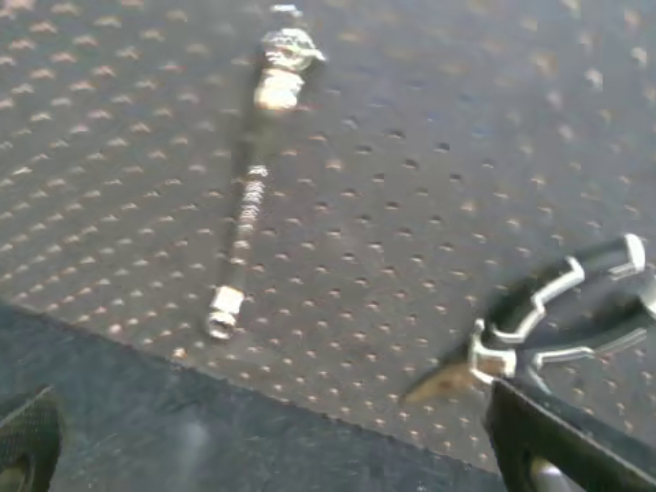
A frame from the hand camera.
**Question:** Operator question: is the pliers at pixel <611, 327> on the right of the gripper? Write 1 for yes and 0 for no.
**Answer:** 1

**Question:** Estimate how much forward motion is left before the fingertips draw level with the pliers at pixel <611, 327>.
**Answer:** 0.134 metres from the fingertips.

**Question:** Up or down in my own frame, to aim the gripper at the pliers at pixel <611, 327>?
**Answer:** Shift down.

